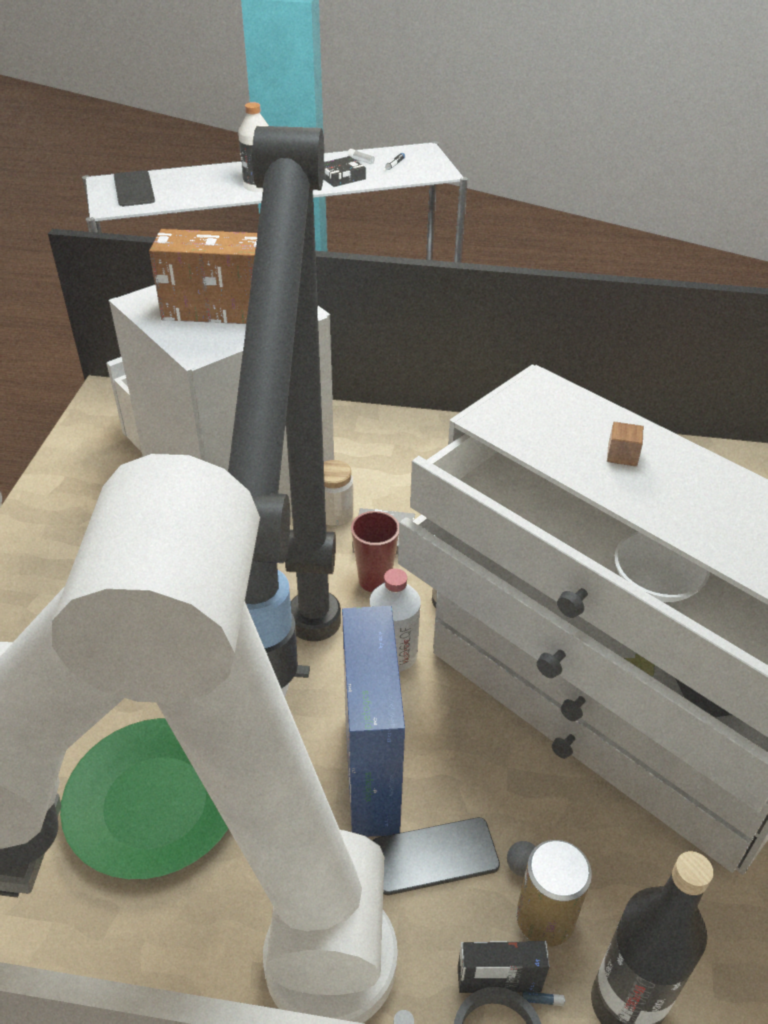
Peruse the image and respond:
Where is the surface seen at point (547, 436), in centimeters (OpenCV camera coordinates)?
(18.2, -8.4, 103.5)

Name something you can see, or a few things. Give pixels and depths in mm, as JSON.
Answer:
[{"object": "plate", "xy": [139, 805], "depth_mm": 1144}, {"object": "can", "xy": [553, 892], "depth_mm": 949}]

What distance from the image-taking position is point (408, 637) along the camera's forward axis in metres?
1.26

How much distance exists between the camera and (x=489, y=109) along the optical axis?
3.99 m

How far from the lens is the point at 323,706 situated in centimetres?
125.8

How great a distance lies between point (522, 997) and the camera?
0.97 metres

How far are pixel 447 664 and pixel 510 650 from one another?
157 millimetres

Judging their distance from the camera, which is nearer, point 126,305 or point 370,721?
point 370,721

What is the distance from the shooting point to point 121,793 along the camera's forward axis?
1.16 m

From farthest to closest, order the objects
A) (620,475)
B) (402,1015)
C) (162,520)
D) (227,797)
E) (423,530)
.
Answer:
1. (423,530)
2. (620,475)
3. (402,1015)
4. (227,797)
5. (162,520)

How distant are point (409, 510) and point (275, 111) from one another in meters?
1.75

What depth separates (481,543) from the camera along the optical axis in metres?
1.00

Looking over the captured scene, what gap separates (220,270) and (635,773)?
2.760 ft

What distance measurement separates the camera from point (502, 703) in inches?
49.34

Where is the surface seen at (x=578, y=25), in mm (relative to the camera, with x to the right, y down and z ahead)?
(754, -1885, 3610)

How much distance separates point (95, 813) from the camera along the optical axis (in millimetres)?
1132

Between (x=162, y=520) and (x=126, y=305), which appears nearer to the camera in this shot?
(x=162, y=520)

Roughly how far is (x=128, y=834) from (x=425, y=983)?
38.8cm
